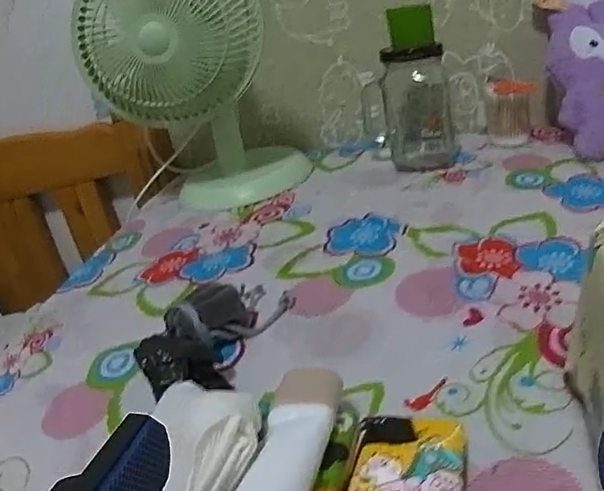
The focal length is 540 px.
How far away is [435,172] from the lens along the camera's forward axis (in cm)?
58.9

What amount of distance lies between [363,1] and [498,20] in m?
0.18

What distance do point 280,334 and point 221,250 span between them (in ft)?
0.56

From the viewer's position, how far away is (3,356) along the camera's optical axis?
1.408 feet

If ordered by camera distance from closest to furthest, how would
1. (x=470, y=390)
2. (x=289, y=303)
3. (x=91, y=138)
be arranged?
(x=470, y=390) → (x=289, y=303) → (x=91, y=138)

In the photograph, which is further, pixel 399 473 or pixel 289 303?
pixel 289 303

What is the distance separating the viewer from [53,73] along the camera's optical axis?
2.584 ft

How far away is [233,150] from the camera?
26.01 inches

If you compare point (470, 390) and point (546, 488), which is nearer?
point (546, 488)

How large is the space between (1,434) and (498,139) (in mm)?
614

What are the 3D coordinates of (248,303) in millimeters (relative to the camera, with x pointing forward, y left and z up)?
(419, 42, -45)

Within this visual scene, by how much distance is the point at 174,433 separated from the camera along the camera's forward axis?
8.79 inches

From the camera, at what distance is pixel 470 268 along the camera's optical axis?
391 mm

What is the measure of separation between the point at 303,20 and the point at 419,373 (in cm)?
54.3

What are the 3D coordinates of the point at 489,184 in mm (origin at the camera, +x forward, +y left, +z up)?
(528, -190, 63)

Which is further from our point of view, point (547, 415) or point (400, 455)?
point (547, 415)

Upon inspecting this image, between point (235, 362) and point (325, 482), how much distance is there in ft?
0.51

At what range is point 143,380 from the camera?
359 millimetres

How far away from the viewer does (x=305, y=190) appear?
0.62 metres

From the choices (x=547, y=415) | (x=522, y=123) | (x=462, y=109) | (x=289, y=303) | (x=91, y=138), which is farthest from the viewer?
(x=91, y=138)

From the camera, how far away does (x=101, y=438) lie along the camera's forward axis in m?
0.31

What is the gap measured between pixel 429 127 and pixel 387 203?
0.11 meters

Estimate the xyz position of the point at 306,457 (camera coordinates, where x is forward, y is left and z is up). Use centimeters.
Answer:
(20.9, 0.0, -8.6)
